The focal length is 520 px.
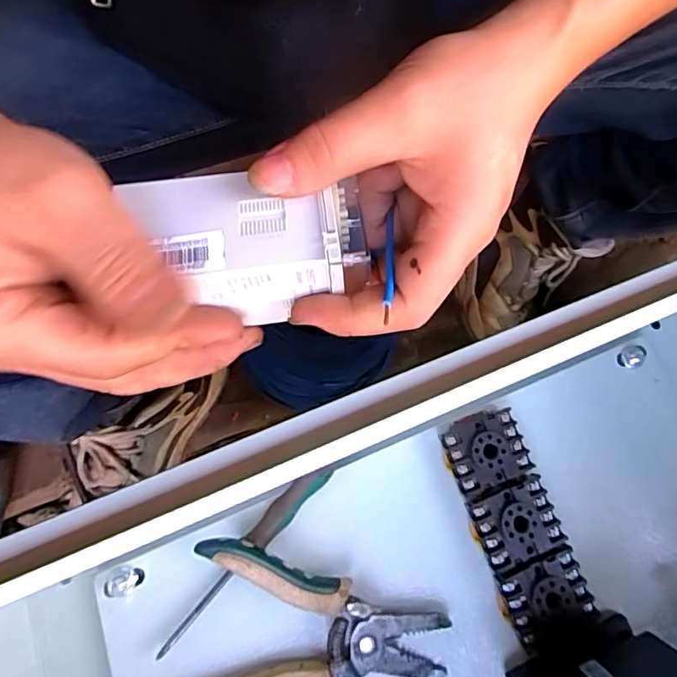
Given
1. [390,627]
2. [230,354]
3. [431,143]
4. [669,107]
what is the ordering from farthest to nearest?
[390,627]
[669,107]
[230,354]
[431,143]

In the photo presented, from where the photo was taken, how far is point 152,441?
568mm

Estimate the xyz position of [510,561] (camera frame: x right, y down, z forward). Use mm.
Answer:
(108, 134, 338)

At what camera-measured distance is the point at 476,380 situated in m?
0.20

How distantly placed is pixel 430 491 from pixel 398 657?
0.306 feet

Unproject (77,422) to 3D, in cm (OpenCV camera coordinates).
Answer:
(-21.7, 6.5, 48.2)

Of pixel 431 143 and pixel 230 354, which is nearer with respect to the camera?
pixel 431 143

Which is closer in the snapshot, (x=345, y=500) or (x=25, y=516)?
(x=345, y=500)

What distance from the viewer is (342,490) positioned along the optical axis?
1.211ft

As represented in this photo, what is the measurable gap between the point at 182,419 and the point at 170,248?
431 mm

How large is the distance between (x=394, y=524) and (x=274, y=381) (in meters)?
0.32

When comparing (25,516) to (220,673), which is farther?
(25,516)

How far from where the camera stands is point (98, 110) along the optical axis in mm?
316

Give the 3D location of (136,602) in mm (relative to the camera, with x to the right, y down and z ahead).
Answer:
(-121, 157, 366)

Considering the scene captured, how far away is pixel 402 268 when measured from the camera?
0.19m

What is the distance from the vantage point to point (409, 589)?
0.36 metres

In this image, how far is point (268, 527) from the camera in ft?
1.18

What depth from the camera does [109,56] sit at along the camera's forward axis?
1.054 ft

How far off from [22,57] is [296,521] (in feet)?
1.08

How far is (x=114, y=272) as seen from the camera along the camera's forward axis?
0.542 feet

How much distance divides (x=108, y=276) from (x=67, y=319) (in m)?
0.02

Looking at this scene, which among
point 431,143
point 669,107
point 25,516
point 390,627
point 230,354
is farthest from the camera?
point 25,516

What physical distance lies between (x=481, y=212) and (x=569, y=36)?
0.269ft
